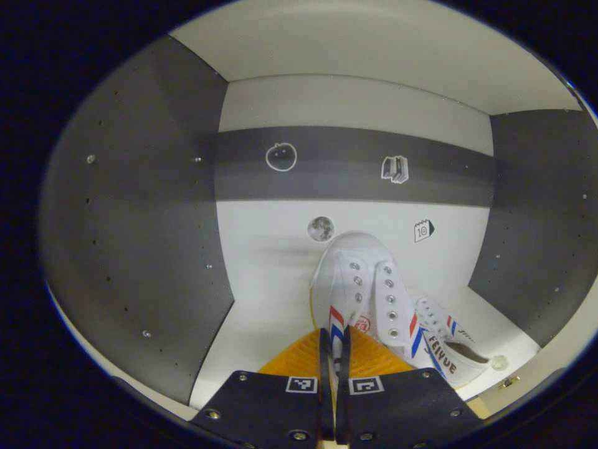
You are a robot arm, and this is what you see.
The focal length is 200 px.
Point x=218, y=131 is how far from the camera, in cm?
About 22.9 cm.
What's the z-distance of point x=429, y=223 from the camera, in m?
About 0.252 m.
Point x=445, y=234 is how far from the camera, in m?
About 0.255 m.
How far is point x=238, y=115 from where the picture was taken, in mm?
About 221 mm.
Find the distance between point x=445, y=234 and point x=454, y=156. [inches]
About 5.7 in.
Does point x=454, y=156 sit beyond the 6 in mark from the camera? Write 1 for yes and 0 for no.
1
